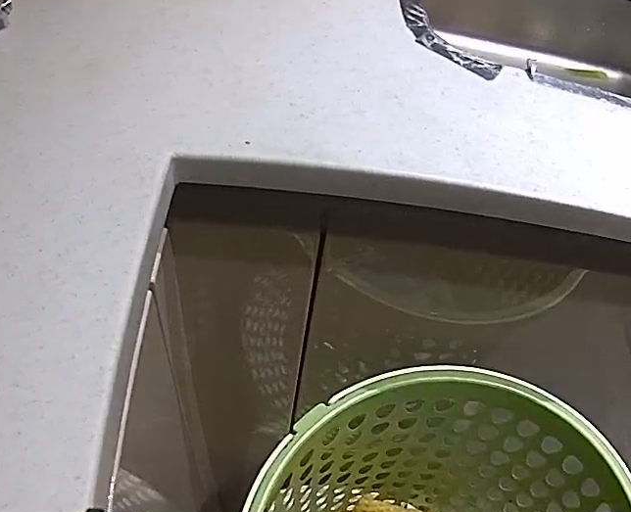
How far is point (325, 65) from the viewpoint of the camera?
298 millimetres

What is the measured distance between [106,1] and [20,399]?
255 millimetres

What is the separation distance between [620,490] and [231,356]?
278 mm

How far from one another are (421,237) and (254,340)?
0.14 metres

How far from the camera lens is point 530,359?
0.39 meters

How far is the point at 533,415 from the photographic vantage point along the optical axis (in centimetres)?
37.5

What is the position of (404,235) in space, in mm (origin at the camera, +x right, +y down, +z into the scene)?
(43, -11, 296)

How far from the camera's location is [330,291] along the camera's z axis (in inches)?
13.45

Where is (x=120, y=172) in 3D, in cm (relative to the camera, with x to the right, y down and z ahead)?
(-8.1, -3.7, 24.1)

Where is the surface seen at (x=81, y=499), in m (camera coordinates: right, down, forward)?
(-0.071, 0.070, 0.160)

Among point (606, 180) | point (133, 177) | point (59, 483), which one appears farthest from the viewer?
point (606, 180)

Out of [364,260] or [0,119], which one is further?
[364,260]

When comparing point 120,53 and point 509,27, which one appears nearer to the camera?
point 120,53

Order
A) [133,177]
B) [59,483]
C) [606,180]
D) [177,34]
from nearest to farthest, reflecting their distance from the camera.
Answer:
[59,483], [133,177], [606,180], [177,34]

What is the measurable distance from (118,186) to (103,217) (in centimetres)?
1.7

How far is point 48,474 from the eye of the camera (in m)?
0.16

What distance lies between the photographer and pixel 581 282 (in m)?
0.31

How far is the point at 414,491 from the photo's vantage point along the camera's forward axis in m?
0.51

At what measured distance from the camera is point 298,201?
28.1cm

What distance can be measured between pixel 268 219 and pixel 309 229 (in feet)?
0.07

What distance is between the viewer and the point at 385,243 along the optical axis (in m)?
0.30

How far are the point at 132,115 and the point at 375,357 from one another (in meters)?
0.23

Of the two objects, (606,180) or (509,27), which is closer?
(606,180)
